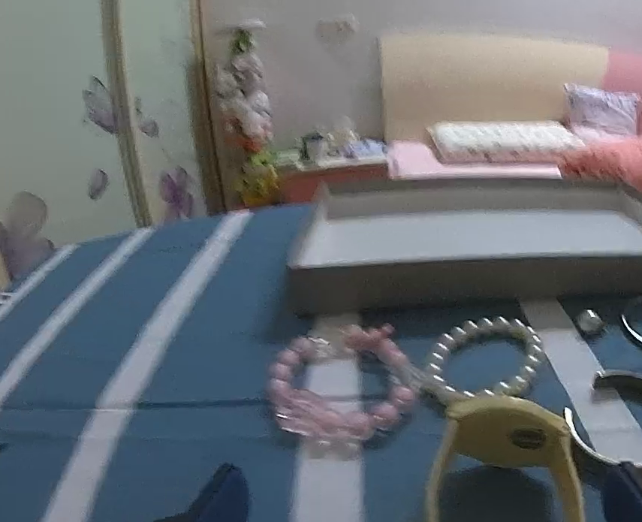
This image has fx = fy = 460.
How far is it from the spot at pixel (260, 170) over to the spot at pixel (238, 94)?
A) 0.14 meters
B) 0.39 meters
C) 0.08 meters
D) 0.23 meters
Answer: B)
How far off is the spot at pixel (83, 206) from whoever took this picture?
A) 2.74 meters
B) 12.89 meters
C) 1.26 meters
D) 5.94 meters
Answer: C)
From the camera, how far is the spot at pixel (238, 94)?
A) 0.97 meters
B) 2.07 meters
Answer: B)
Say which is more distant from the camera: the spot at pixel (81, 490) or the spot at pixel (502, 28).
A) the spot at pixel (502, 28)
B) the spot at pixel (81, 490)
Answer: A)
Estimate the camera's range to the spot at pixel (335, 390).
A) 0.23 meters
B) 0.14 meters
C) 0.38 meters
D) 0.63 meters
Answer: A)
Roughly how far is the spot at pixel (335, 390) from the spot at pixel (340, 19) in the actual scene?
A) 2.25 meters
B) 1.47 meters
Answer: A)
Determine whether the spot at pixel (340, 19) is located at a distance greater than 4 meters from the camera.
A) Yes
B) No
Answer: B)
